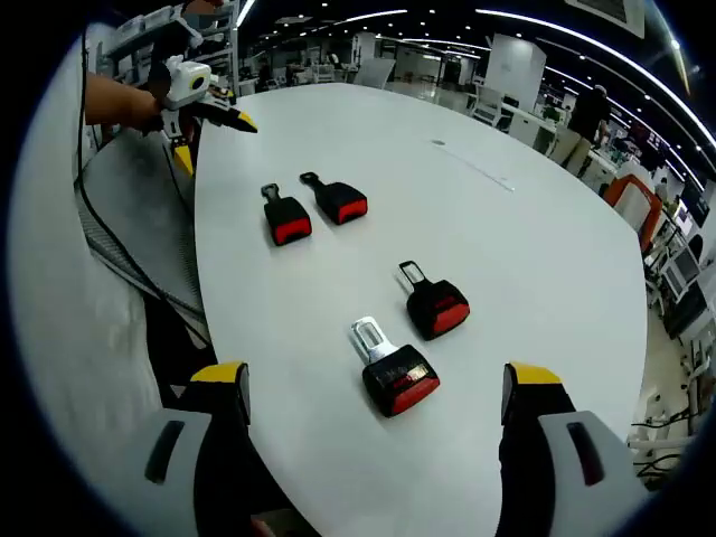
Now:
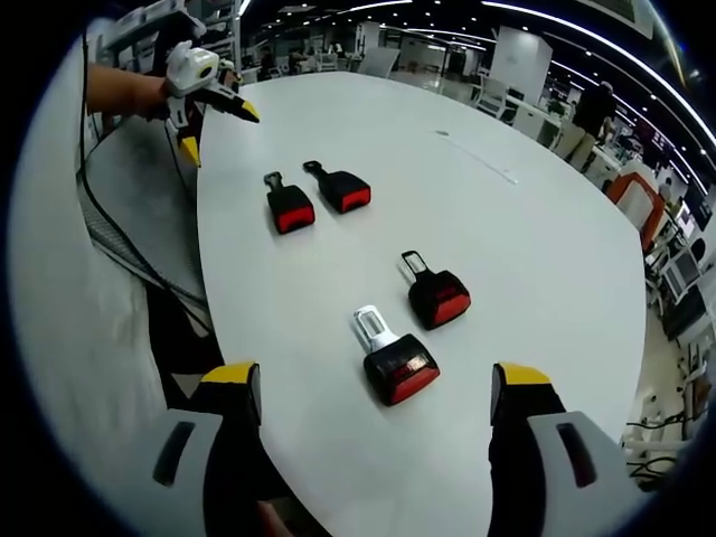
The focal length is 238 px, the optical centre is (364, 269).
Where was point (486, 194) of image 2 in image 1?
[483, 202]
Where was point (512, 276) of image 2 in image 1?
[511, 284]
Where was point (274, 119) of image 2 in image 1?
[272, 129]
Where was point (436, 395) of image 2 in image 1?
[438, 405]
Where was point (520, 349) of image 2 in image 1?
[521, 356]
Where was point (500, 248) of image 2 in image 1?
[498, 256]
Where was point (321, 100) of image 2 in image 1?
[318, 111]
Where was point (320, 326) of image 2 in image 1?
[318, 337]
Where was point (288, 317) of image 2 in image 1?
[285, 328]
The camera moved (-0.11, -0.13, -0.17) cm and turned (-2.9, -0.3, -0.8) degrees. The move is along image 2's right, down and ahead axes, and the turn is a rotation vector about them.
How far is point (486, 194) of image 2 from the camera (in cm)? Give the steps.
Match in image 1: (483, 202)
Lens distortion: too large to triangulate
Depth by eye ≈ 42.5 cm
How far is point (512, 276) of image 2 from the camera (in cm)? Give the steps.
Match in image 1: (511, 284)
Lens distortion: too large to triangulate
Depth by eye ≈ 28.6 cm
